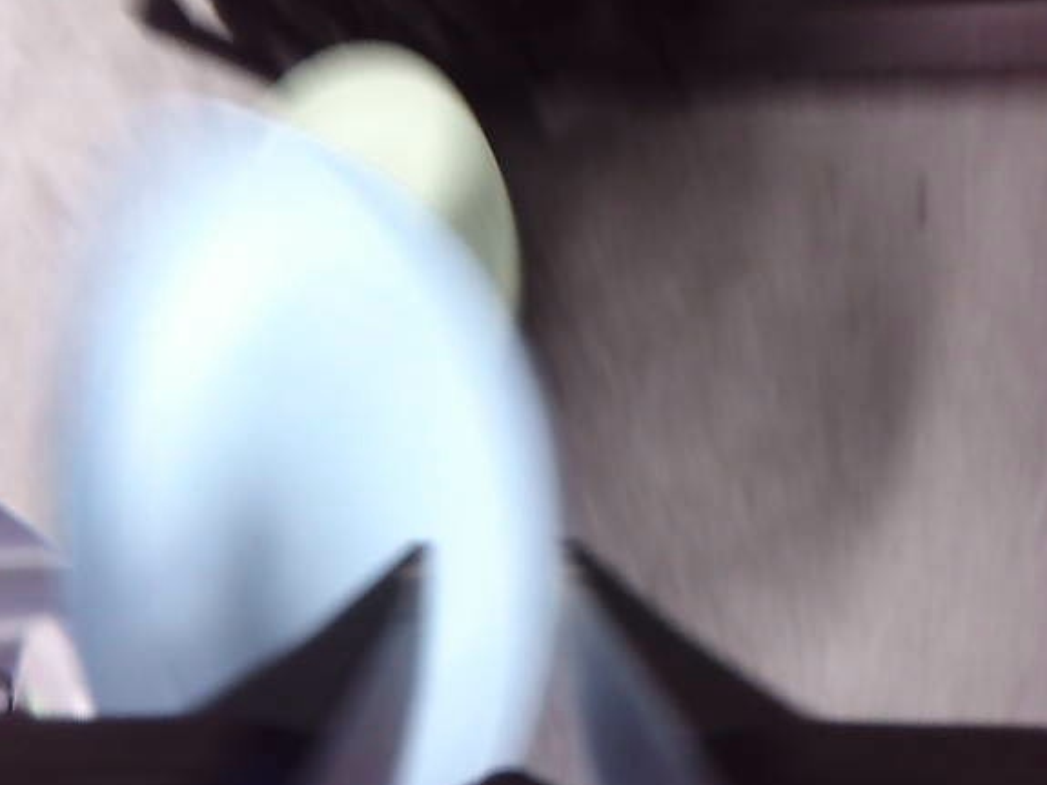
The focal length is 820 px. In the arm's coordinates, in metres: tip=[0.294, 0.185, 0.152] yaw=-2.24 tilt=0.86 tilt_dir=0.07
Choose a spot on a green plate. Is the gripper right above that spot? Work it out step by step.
Green plate: pixel (392, 132)
Spot straight below the gripper: (791, 578)
Error right in the picture ≈ -0.125 m
Error up in the picture ≈ 0.166 m
Picture right, in the arm's axes = (cos(yaw), sin(yaw)) = (cos(-2.24), sin(-2.24)) = (-0.620, -0.784)
Picture up, in the arm's axes = (-sin(yaw), cos(yaw)) = (0.784, -0.620)
Move = error right × picture right + error up × picture up = -0.125 × (-0.620, -0.784) + 0.166 × (0.784, -0.620) = (0.208, -0.005) m
Goal = tip + move = (0.294, 0.185) + (0.208, -0.005) = (0.502, 0.180) m
Length of the move = √(0.208² + (-0.005)²) = 0.208 m
Lined up (within 0.02 m)? 0.208 ≥ 0.02, so no
